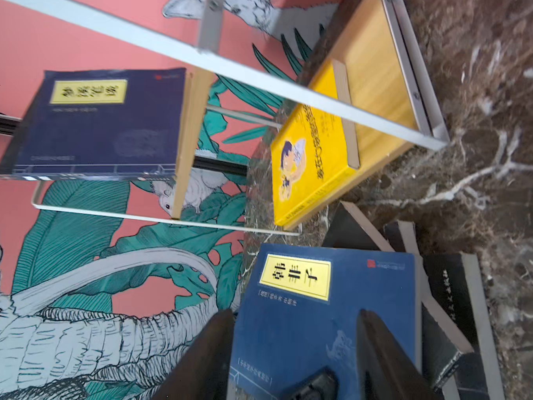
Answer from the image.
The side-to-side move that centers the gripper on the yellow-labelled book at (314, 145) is 0.028 m to the right.
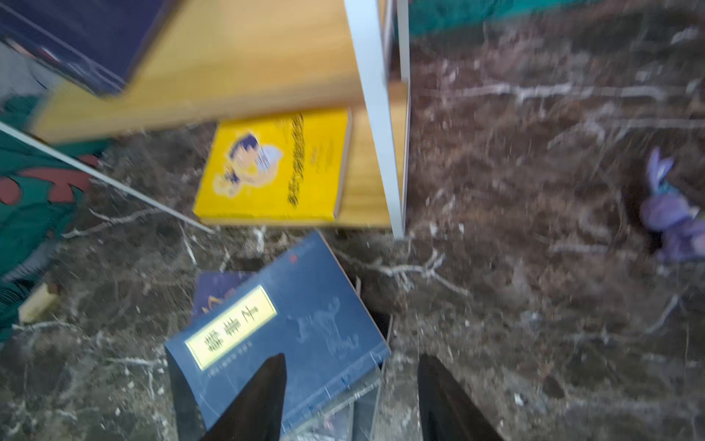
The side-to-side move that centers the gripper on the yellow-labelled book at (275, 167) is 0.099 m to the left.
